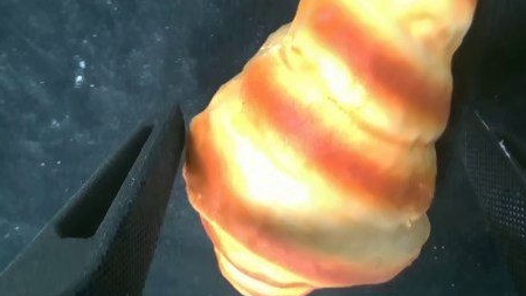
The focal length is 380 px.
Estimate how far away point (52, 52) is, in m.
0.13
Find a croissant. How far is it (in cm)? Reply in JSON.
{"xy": [331, 124], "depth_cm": 9.1}
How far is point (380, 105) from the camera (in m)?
0.09
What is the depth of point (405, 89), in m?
0.09
